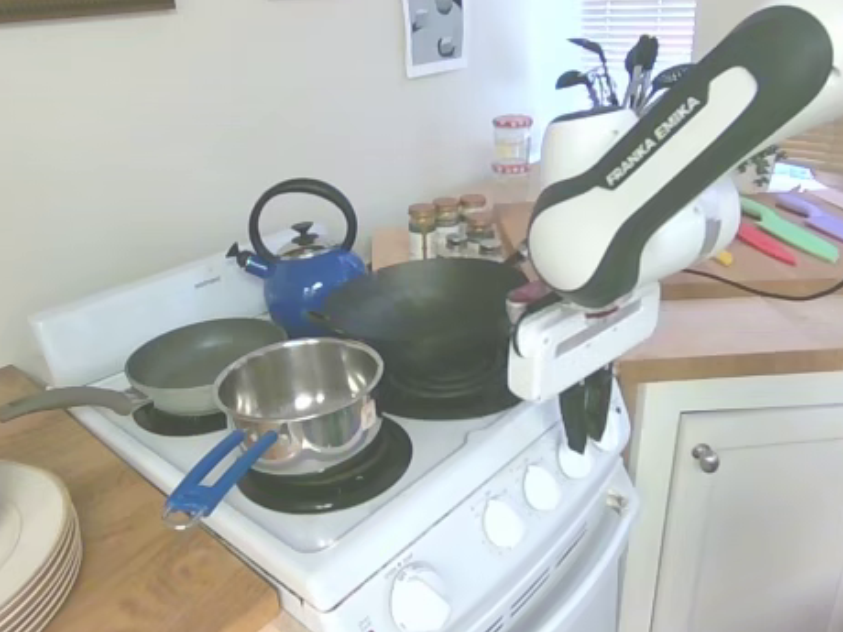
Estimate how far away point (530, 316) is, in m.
0.65
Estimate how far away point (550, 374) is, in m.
0.66
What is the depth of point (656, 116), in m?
0.46
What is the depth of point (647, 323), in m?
0.75
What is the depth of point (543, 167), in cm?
64.5
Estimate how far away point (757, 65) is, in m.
0.40
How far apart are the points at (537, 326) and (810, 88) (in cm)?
30.7
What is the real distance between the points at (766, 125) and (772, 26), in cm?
5.4
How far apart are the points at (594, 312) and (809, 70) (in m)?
0.32
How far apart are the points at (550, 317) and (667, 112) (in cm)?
25.3
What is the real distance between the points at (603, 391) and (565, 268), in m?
0.26
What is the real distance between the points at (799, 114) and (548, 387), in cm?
33.1
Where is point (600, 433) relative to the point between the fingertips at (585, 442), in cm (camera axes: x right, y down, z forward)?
1.3, -1.1, -0.7
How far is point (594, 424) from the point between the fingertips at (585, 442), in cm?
2.4
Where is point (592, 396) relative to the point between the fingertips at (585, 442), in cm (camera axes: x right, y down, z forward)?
0.2, -5.1, -1.9
